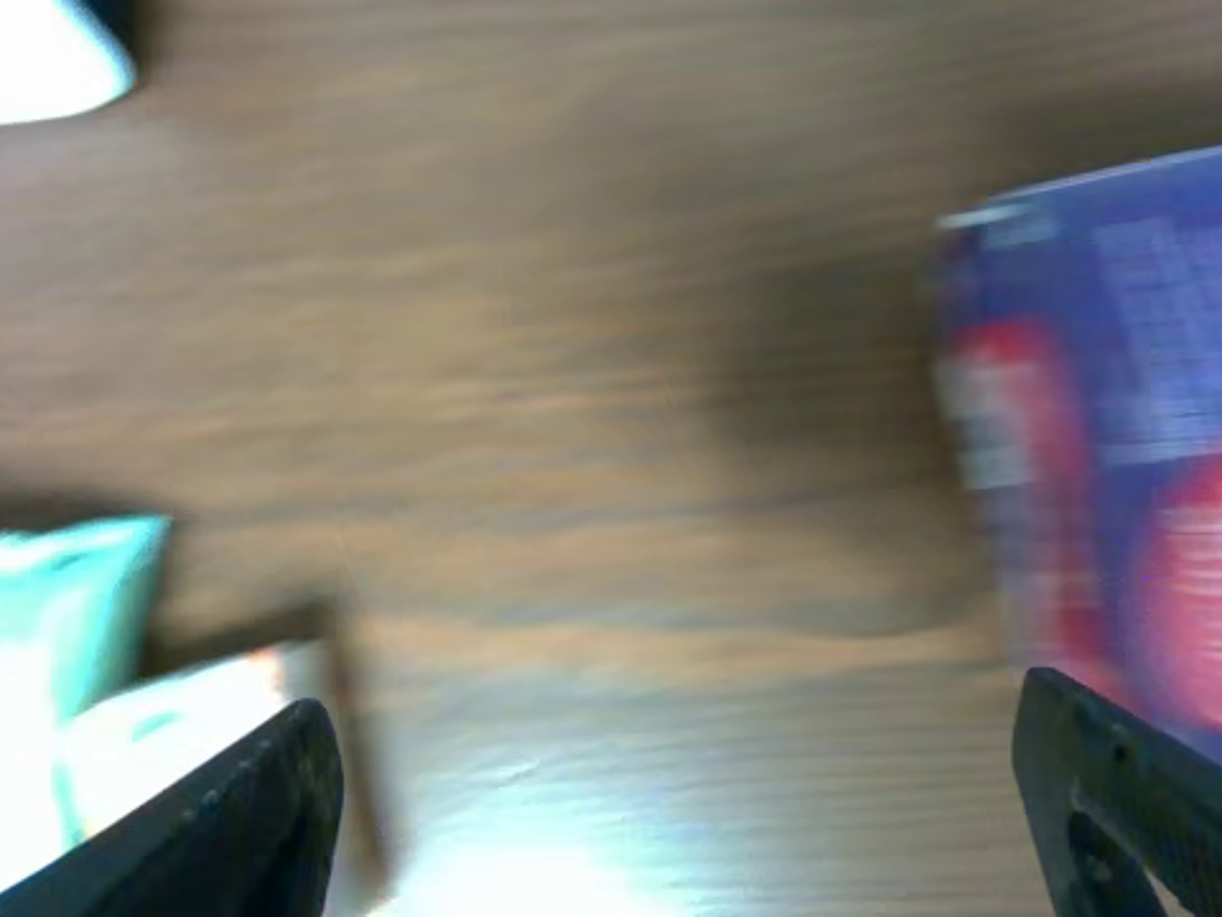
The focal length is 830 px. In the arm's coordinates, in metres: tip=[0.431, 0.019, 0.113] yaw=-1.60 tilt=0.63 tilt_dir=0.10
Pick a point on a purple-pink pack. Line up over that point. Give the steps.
Purple-pink pack: pixel (1207, 347)
Going straight down, the gripper lands at: (699, 681)
Offset right in the image ~ 0.100 m
Offset up in the image ~ 0.067 m
Image right, in the arm's axes = (cos(yaw), sin(yaw)) = (cos(-1.60), sin(-1.60)) = (-0.029, -1.000)
Image up, in the arm's axes = (-sin(yaw), cos(yaw)) = (1.000, -0.029)
Move = offset right * image right + offset up * image up = 0.100 * (-0.029, -1.000) + 0.067 * (1.000, -0.029) = (0.064, -0.102) m
New position = tip + move = (0.431, 0.019) + (0.064, -0.102) = (0.495, -0.083) m
Length of the move = sqrt(0.064**2 + (-0.102)**2) = 0.120 m
Lined up already (within 0.02 m)? 0.120 >= 0.02, so no
